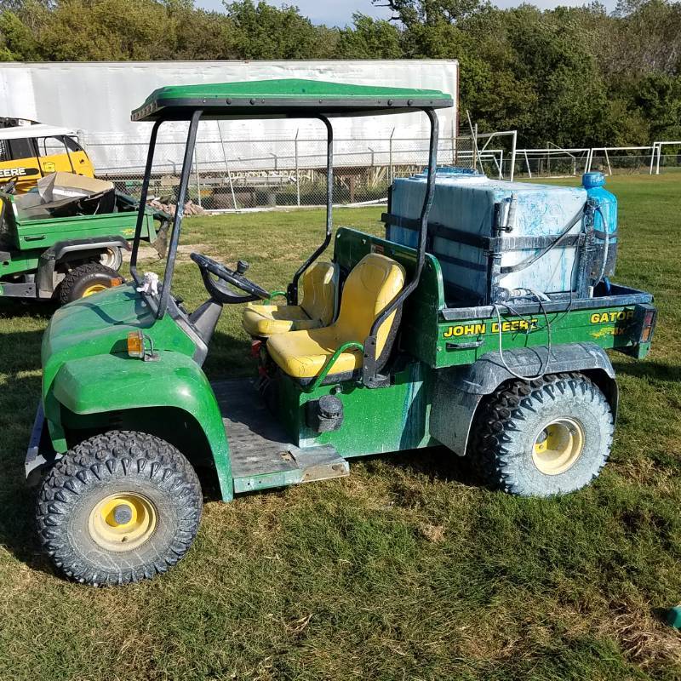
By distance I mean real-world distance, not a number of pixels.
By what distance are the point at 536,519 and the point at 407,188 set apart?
2.08 meters

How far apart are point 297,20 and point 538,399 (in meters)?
44.5

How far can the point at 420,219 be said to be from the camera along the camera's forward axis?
3713mm

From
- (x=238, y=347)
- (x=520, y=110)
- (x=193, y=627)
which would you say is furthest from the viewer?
(x=520, y=110)

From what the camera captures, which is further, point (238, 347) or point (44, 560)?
point (238, 347)

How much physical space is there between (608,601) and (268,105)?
8.65 feet

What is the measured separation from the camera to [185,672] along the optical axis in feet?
8.54

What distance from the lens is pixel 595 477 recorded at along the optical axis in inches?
152

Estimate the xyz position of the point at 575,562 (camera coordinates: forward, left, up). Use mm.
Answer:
(3209, -1112, -1047)

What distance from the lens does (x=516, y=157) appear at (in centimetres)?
2978

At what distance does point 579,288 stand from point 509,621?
6.10 feet

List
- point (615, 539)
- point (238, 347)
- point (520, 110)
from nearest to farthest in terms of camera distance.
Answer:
point (615, 539) → point (238, 347) → point (520, 110)

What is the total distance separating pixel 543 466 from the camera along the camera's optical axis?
3.80 m

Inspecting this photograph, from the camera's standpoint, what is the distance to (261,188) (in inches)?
792

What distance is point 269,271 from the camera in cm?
941

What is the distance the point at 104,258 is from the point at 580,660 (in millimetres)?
6666

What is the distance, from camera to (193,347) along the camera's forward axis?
3.43 metres

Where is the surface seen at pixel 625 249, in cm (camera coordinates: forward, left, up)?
(1046, -438, 140)

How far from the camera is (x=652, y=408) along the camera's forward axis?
193 inches

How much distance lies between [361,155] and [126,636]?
19.2 metres

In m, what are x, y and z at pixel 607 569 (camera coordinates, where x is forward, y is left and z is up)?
(3.17, -1.25, -1.07)

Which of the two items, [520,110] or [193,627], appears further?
[520,110]
